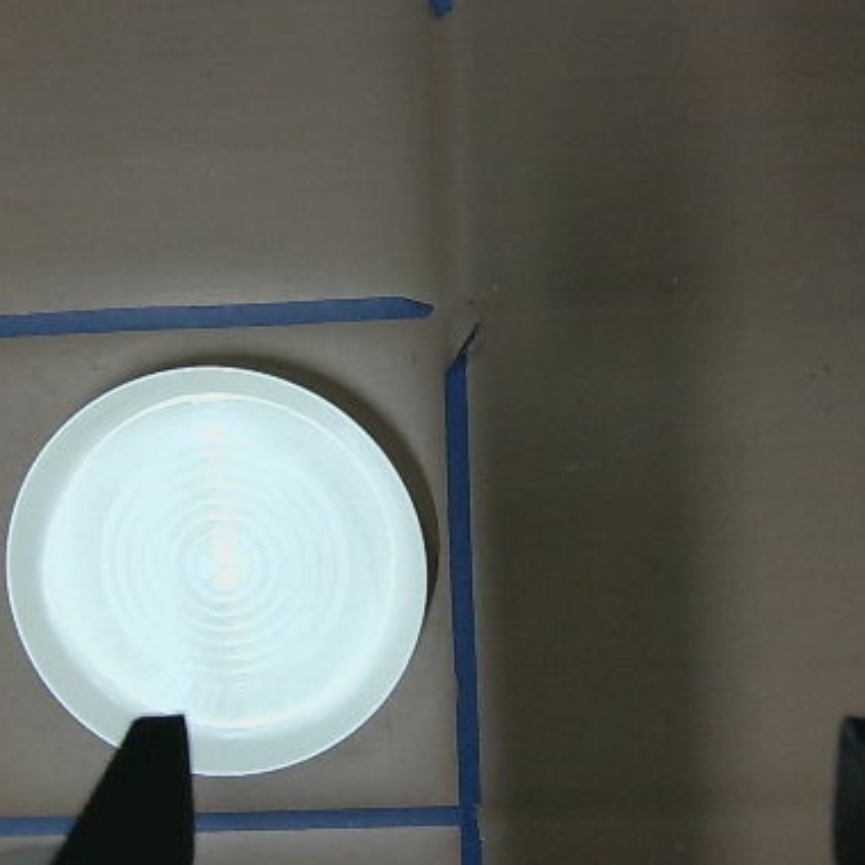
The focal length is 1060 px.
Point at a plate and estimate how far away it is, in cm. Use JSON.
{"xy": [217, 558], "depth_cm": 46.9}
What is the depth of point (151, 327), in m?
0.458
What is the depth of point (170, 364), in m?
0.460
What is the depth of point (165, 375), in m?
0.446
